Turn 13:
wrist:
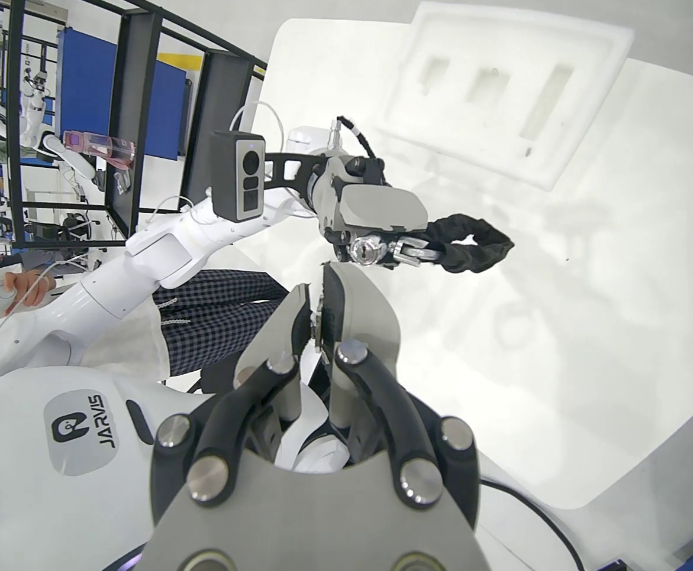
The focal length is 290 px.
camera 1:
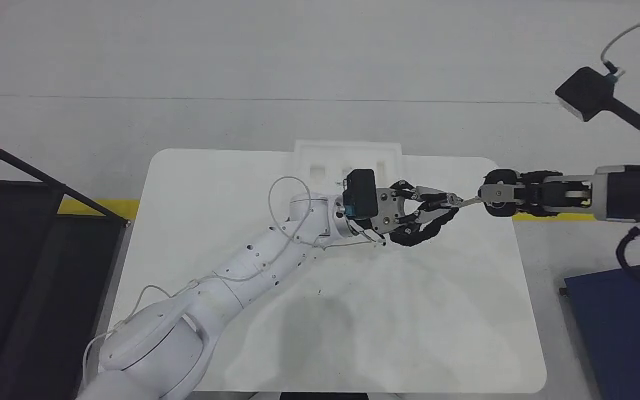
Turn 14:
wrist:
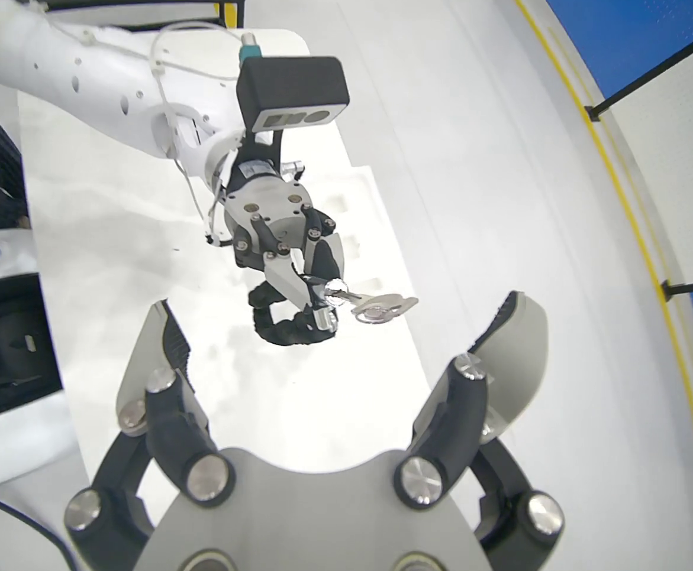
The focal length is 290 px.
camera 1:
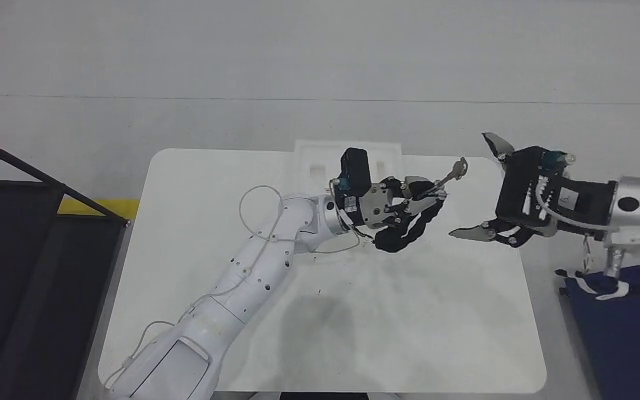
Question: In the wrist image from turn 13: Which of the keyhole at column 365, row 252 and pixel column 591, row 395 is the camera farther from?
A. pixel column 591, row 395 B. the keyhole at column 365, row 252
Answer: A.

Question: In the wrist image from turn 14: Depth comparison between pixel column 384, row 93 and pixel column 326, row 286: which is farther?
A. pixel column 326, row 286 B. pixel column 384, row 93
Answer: B.

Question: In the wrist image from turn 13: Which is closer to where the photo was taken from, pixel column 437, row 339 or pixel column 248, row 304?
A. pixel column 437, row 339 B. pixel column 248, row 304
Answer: A.

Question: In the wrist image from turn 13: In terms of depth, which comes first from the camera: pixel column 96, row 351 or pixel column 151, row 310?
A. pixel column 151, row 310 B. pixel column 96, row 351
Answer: B.

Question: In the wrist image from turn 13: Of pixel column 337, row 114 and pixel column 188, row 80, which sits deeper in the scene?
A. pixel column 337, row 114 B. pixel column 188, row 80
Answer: B.

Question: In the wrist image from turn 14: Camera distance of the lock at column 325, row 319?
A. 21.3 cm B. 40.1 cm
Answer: A.

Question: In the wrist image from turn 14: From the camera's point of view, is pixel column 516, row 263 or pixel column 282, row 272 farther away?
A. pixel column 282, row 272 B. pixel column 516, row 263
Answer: B.

